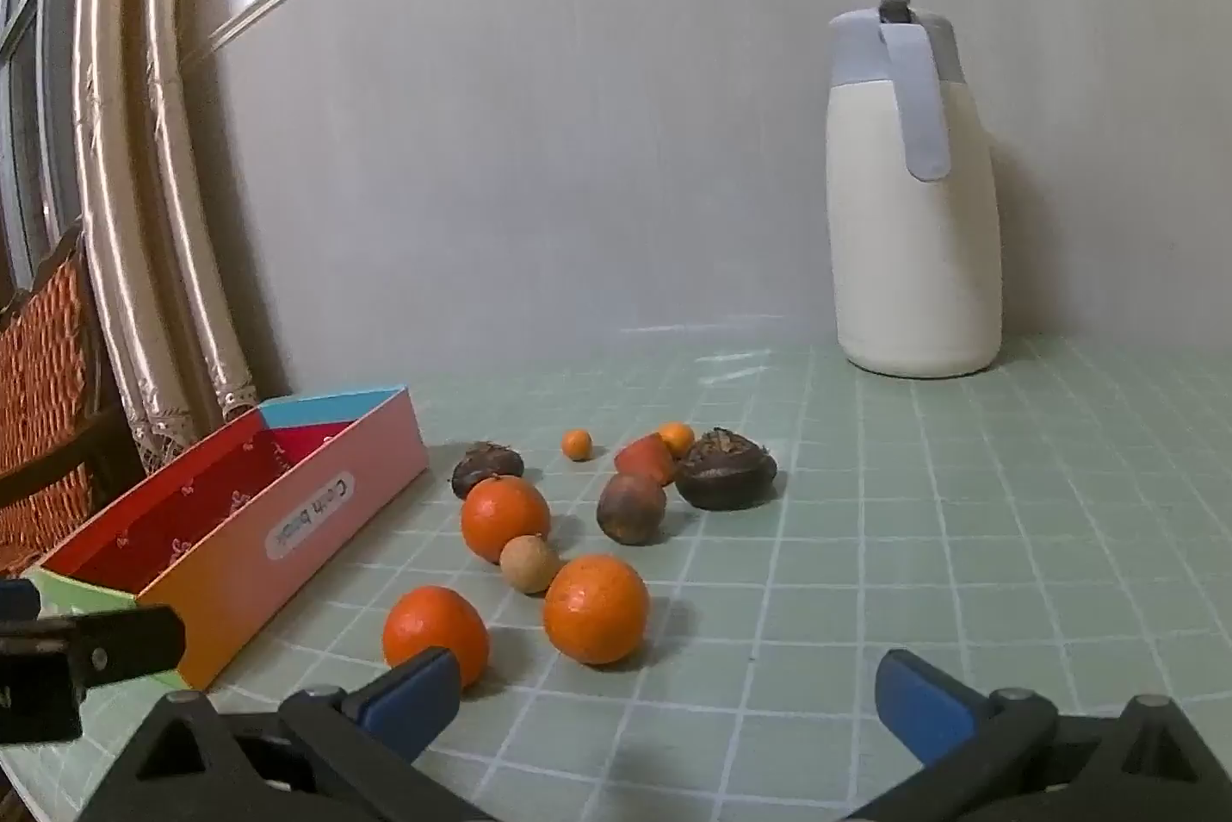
To pick up the fruit group at (597,595), how wide is it across?
Answer: 0.036 metres, roughly.
If you measured from the camera, would the fruit group at (597,595) or the cardboard box be closer?
Answer: The closer one is the fruit group.
